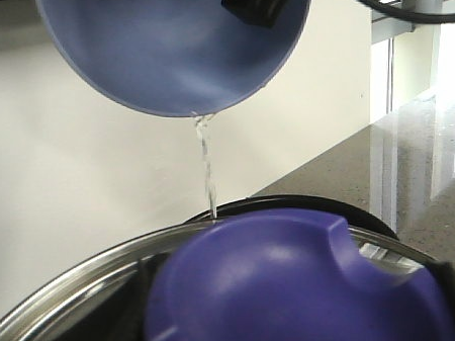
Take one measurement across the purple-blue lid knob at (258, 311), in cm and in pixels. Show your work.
True span ~ 5.2 cm
Endpoints: (147, 311), (448, 311)
Span in the image = 448 - 147 = 301 px
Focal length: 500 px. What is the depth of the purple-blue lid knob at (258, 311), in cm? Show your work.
Depth = focal length * true span / span in the image = 500 * 5.2 / 301 = 8.6 cm
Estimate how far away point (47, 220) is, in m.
0.464
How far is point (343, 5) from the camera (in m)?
0.790
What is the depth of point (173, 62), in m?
0.311
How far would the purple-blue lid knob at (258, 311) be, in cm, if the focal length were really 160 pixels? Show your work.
Depth = focal length * true span / span in the image = 160 * 5.2 / 301 = 2.8 cm
